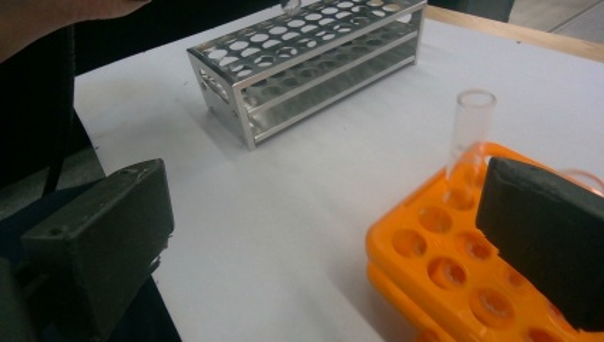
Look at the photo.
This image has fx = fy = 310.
The camera sees pixel (329, 114) at a depth of 33.0 cm.
The camera sees pixel (571, 215) at a depth of 6.2 cm.
The camera sees pixel (579, 198) at a depth of 6.2 cm.
The camera sees pixel (359, 70) at a depth of 34.3 cm.
The camera sees pixel (413, 250) at a depth of 16.3 cm.
The camera sees pixel (569, 247) at a depth of 6.3 cm.
